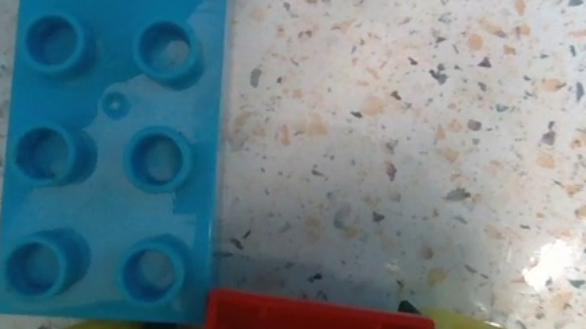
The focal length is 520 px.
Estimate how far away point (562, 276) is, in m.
0.097
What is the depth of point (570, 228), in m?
0.097
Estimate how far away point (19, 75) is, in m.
0.077
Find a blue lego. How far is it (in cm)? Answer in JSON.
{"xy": [114, 137], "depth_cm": 7.8}
